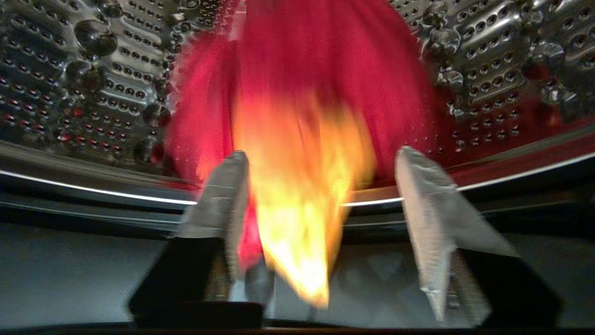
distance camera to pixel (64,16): 302mm.
